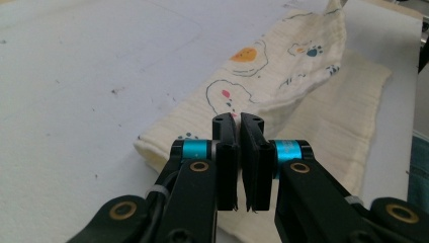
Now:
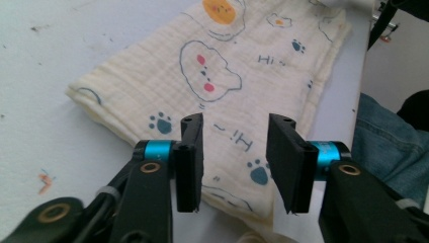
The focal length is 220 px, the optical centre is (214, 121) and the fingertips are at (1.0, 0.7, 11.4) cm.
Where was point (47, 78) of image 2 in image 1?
[126, 139]
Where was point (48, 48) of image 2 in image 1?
[125, 109]
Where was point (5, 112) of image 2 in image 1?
[98, 172]
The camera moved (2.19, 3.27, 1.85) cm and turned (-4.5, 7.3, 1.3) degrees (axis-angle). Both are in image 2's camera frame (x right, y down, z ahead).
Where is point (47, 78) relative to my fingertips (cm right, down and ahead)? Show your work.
Same point in image 1: (126, 139)
Lens distortion: small
Without the rotation = (126, 139) rotated by (4.5, -7.3, -1.3) degrees = (92, 125)
Disparity in y = 125 - 78 = 47 px
Pixels from centre = 125 - 121 = 4 px
Depth = (focal length * move down - pixels from centre * move ahead) / disparity = (220 * 3.27 - 4 * 1.85) / 47 = (719.4 - 7.4) / 47 = 712 / 47 = 15.1 cm
Right of the camera = (x - centre x) * depth / focal length = (47 - 214) * 15.1 / 220 = -11.5 cm
Down from the camera = (y - centre y) * depth / focal length = (78 - 121) * 15.1 / 220 = -3.0 cm
From the fingertips = (right, down, depth) - fingertips = (-11.5, -3.0, 15.1) - (1.0, 0.7, 11.4) = (-12.5, -3.7, 3.7) cm
Between the fingers? no
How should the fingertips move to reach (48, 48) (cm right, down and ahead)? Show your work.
Same point in image 1: (125, 109)
Lens distortion: small
Without the rotation = (125, 109) rotated by (4.5, -7.3, -1.3) degrees = (89, 93)
Disparity in y = 93 - 48 = 45 px
Pixels from centre = 93 - 121 = -28 px
Depth = (focal length * move down - pixels from centre * move ahead) / disparity = (220 * 3.27 - (-28) * 1.85) / 45 = (719.4 - (-51.8)) / 45 = 771.2 / 45 = 17.1 cm
Right of the camera ≈ -13.1 cm
Down from the camera ≈ -5.8 cm
From the fingertips = (right, down, depth) - fingertips = (-13.1, -5.8, 17.1) - (1.0, 0.7, 11.4) = (-14.1, -6.5, 5.7) cm
Between the fingers? no
